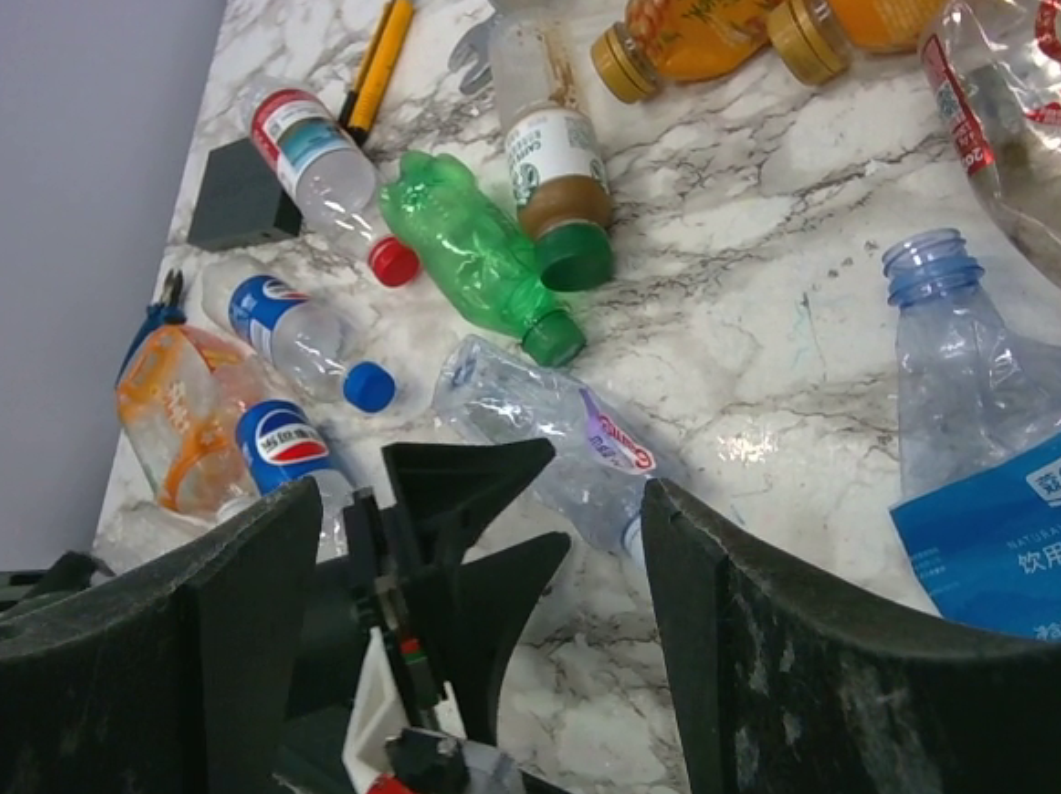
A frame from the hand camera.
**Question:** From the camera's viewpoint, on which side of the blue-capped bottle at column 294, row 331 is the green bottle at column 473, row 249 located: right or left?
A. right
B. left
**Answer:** A

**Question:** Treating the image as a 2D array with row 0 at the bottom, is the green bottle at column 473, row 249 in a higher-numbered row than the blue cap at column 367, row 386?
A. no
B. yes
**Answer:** B

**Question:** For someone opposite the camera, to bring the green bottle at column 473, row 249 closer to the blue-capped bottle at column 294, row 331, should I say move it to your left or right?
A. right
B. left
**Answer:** A

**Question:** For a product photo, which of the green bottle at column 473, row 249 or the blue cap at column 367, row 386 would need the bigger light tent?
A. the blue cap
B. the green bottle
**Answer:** B

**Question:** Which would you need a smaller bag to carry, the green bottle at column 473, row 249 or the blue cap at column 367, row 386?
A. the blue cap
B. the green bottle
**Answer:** A

